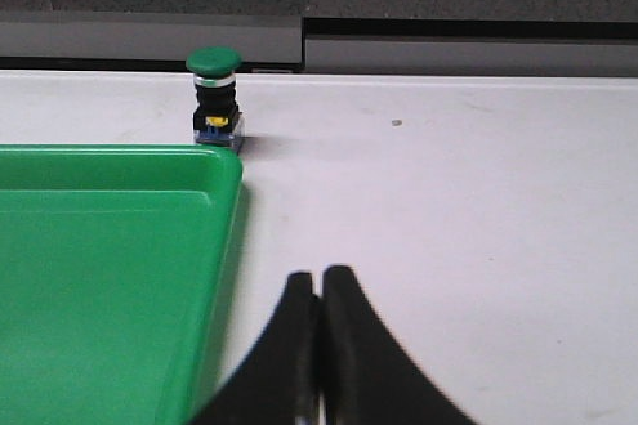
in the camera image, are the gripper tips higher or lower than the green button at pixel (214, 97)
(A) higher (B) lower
(B)
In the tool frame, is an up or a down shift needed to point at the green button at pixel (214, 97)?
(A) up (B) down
(B)
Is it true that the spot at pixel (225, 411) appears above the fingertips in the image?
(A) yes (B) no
(B)
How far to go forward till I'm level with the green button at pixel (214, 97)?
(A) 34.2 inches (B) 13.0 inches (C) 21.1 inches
(B)
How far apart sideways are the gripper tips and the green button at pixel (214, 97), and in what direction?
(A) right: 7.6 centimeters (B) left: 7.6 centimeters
(B)
